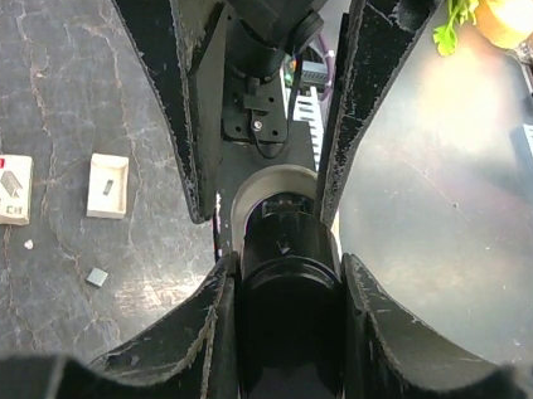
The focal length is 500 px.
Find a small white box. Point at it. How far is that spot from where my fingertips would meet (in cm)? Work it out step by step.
Where the fingertips would meet: pixel (294, 265), depth ≈ 14.9 cm
Small white box: pixel (9, 173), depth ≈ 38.4 cm
Forward = object depth − fingertip depth = 38.4 − 14.9 = 23.5 cm
Right of the fingertips ≈ -22.7 cm
Down from the fingertips ≈ -4.1 cm
Distance = √(forward² + right² + down²) = √(23.5² + (-22.7)² + (-4.1)²) = 32.9 cm
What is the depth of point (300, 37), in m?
0.441
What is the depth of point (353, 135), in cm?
12.8
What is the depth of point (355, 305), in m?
0.104
